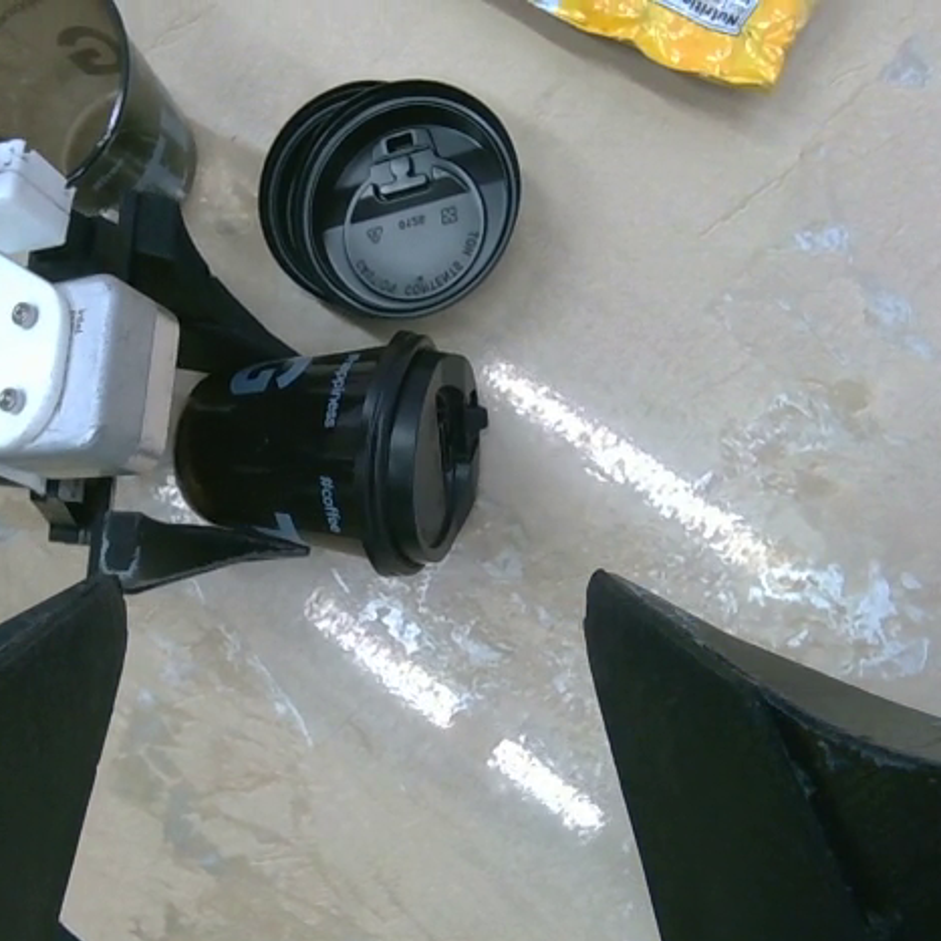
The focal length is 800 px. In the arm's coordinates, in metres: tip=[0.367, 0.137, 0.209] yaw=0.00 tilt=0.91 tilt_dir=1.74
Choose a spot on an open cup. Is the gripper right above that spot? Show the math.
Open cup: at (45, 91)
Spot straight below the gripper: (438, 551)
Offset right in the picture ≈ -0.171 m
Offset up in the picture ≈ 0.193 m
Picture right, in the arm's axes = (cos(yaw), sin(yaw)) = (cos(0.00), sin(0.00)) = (1.000, 0.000)
Picture up, in the arm's axes = (-sin(yaw), cos(yaw)) = (0.000, 1.000)
Move = offset right × picture right + offset up × picture up = -0.171 × (1.000, 0.000) + 0.193 × (0.000, 1.000) = (-0.171, 0.193) m
New position = tip + move = (0.367, 0.137) + (-0.171, 0.193) = (0.196, 0.330) m
Length of the move = √((-0.171)² + 0.193²) = 0.258 m
Lined up (within 0.02 m)? 0.258 ≥ 0.02, so no
